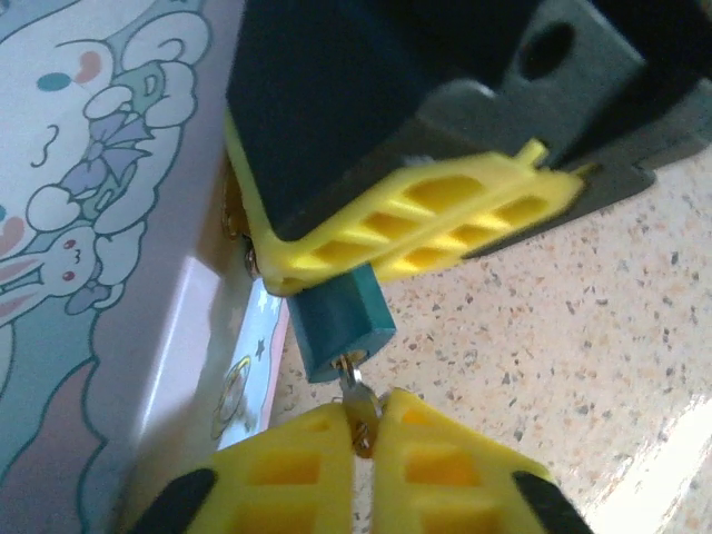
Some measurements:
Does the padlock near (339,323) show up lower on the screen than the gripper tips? No
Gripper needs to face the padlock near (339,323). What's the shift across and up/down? Left 0.4 cm, up 2.5 cm
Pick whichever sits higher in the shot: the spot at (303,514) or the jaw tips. The jaw tips
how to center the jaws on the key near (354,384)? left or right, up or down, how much Left 0.2 cm, up 1.2 cm
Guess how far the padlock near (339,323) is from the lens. 8.5 cm
